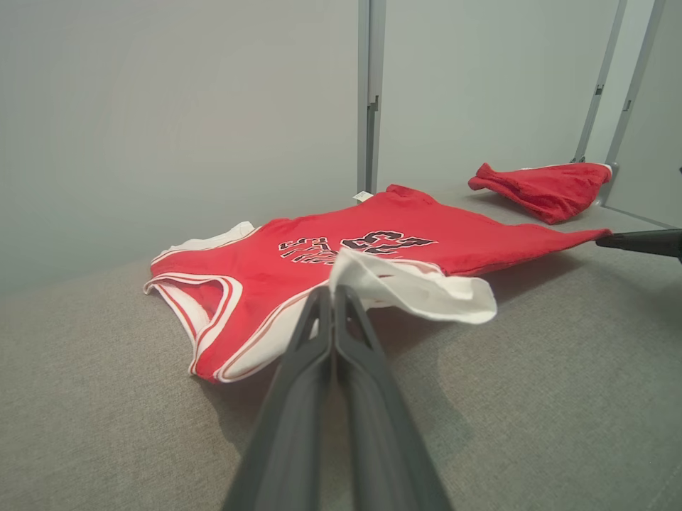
(1) farther from camera: the surface at (25, 440) or the surface at (159, 135)? Return JSON.
Solution: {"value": "surface at (159, 135)"}
(2) Which object lies further away from the lens, the pale wall seen at (98, 107) or the surface at (229, 310)? Return JSON.
Solution: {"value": "pale wall seen at (98, 107)"}
(3) Work out whether the surface at (316, 175) or the surface at (138, 50) is the more distant one. Return JSON.
Solution: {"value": "surface at (316, 175)"}
(4) I'm trying to tell which is farther from the camera, the surface at (246, 311) or the surface at (386, 160). Return JSON.
Solution: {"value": "surface at (386, 160)"}
